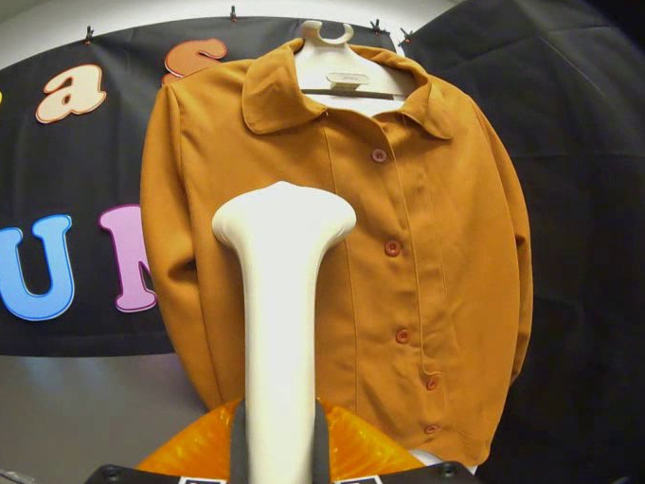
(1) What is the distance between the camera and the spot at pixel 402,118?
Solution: Close to 11.2 in.
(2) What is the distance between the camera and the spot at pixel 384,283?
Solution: Close to 10.3 in.
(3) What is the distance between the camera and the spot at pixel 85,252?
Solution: Close to 24.5 in.
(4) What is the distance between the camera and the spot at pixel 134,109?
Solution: Close to 26.2 in.
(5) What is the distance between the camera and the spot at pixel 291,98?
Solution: Close to 9.5 in.
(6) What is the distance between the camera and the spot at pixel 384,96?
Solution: Close to 11.8 in.
